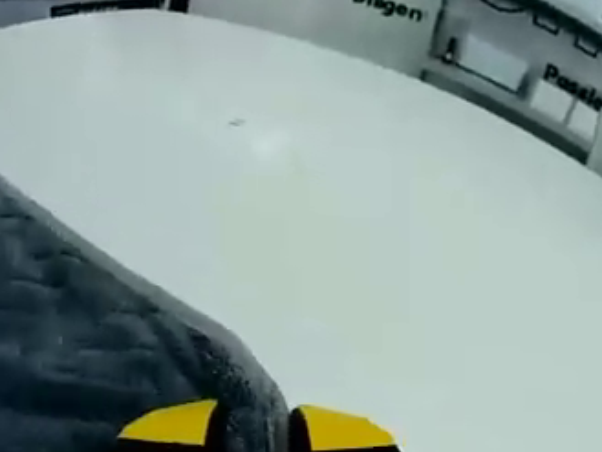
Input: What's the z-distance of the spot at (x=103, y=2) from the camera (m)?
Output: 1.889 metres.
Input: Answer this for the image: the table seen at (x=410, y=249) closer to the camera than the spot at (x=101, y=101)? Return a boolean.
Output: True
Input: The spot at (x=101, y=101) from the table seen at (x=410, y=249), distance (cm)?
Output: 28.9 centimetres.
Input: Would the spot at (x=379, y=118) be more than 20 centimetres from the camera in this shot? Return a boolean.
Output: True
